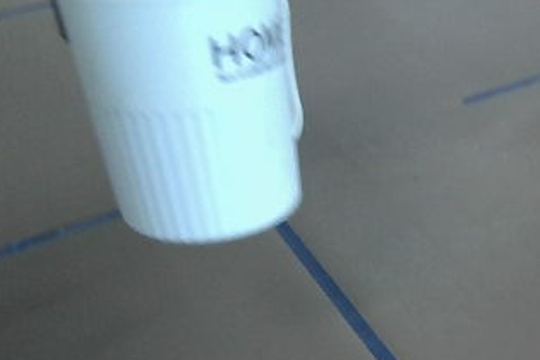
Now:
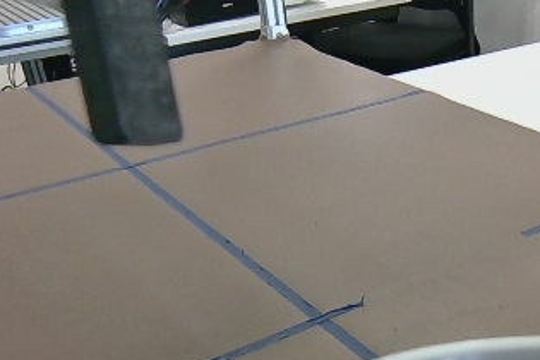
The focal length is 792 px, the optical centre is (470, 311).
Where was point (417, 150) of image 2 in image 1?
out of view
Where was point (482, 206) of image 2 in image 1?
[433, 66]
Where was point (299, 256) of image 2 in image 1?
hidden
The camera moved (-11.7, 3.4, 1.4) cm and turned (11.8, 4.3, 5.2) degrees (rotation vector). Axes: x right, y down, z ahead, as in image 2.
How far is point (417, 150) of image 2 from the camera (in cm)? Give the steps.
Match in image 1: out of view, so can't triangulate
Depth by eye ≈ 88.8 cm
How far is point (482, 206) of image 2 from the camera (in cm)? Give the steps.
Match in image 1: (433, 66)
Lens distortion: small
Corrected for the turn = (433, 66) rotated by (-11.8, -4.3, -5.2) degrees = (362, 242)
Parallax in x = 362 − 482 = -120 px
Pixels from centre = 362 − 470 = -108 px
Depth = (focal length × move right − pixels from centre × move ahead) ÷ parallax = (792 × (-11.7) − (-108) × 1.4) ÷ (-120) = (-9266.4 − (-151.2)) ÷ (-120) = -9115.2 ÷ (-120) = 76.0 cm
